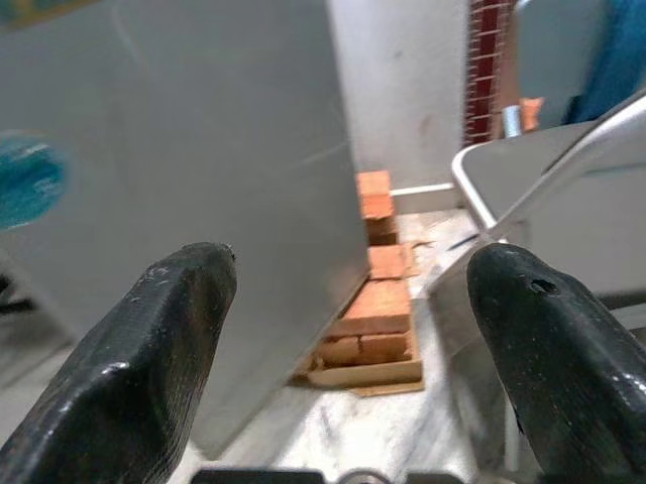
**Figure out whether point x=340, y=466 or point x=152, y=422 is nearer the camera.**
point x=152, y=422

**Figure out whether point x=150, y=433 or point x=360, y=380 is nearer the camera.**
point x=150, y=433

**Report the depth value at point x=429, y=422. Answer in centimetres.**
80.1 centimetres

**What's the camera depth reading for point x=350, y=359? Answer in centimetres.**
87.6 centimetres

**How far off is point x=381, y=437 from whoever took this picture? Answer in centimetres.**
80.0 centimetres

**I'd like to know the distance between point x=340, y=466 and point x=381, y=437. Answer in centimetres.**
9.6 centimetres

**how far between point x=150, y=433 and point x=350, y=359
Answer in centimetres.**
84.7 centimetres

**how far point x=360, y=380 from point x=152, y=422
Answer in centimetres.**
86.0 centimetres

